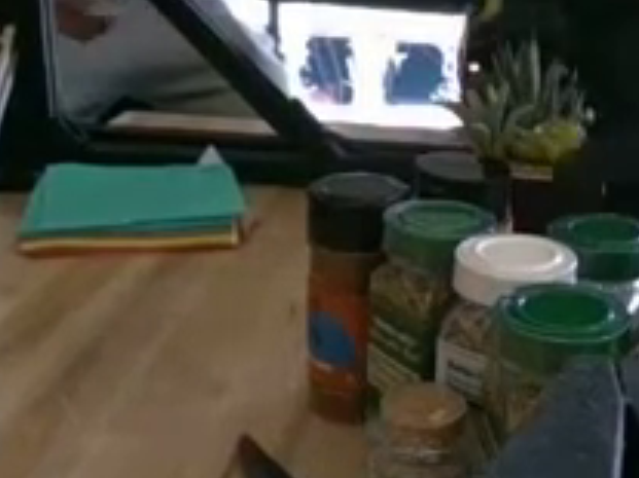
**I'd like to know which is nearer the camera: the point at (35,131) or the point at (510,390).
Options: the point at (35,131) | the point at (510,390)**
the point at (510,390)

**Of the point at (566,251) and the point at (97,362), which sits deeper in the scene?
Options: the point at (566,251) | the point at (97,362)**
the point at (97,362)

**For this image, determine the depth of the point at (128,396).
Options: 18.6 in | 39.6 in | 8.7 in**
18.6 in

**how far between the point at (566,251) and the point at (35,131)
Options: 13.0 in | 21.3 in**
21.3 in

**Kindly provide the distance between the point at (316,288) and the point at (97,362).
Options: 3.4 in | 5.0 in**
5.0 in

